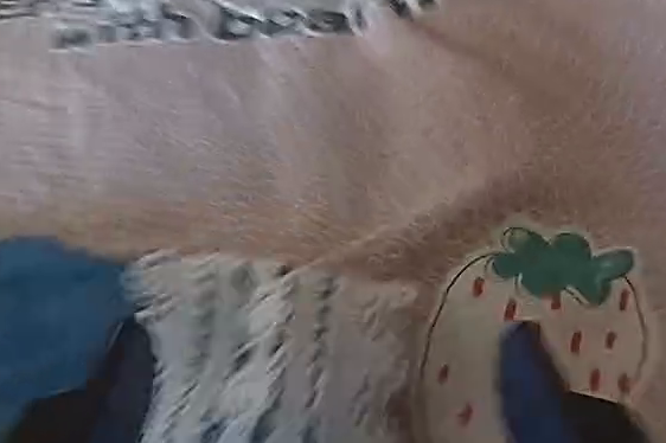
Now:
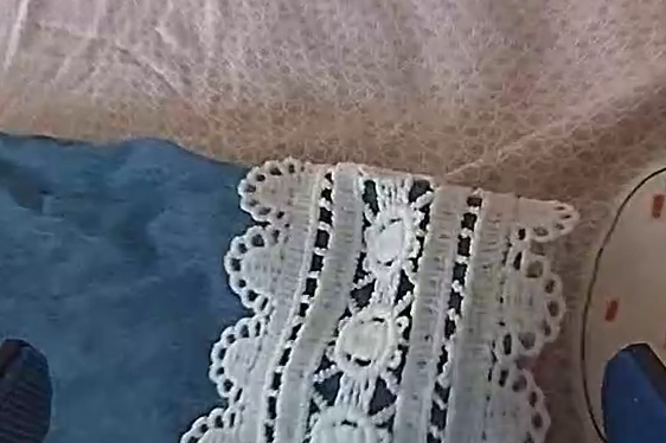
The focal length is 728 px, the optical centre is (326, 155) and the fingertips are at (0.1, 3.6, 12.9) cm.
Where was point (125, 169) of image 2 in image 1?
[8, 266]
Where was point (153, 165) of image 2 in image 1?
[35, 261]
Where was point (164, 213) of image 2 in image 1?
[51, 301]
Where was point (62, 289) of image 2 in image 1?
out of view
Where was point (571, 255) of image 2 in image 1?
[412, 322]
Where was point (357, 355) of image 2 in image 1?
[236, 409]
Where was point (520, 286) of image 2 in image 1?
[370, 347]
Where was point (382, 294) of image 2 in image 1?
[256, 357]
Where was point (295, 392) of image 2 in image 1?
out of view
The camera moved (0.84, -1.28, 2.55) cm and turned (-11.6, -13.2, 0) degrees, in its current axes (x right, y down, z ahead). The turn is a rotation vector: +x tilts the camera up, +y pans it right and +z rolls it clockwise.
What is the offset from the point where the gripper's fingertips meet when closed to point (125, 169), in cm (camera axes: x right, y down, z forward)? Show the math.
Same point in image 1: (8, 266)
Lens distortion: too large to triangulate
Depth ≈ 18.4 cm
Right of the camera = (x - centre x) · depth / focal length = (125 - 326) · 18.4 / 728 = -5.1 cm
Down from the camera = (y - centre y) · depth / focal length = (169 - 155) · 18.4 / 728 = 0.4 cm
From the fingertips = (right, down, depth) - fingertips = (-5.1, 0.4, 18.4) - (0.1, 3.6, 12.9) = (-5.2, -3.2, 5.5) cm
If I closed now, would that point be between the fingertips? no
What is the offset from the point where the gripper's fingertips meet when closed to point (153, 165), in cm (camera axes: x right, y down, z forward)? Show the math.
Same point in image 1: (35, 261)
Lens distortion: too large to triangulate
Depth ≈ 17.8 cm
Right of the camera = (x - centre x) · depth / focal length = (153 - 326) · 17.8 / 728 = -4.2 cm
Down from the camera = (y - centre y) · depth / focal length = (165 - 155) · 17.8 / 728 = 0.2 cm
From the fingertips = (right, down, depth) - fingertips = (-4.2, 0.2, 17.8) - (0.1, 3.6, 12.9) = (-4.3, -3.4, 4.9) cm
If I closed now, would that point be between the fingertips? no
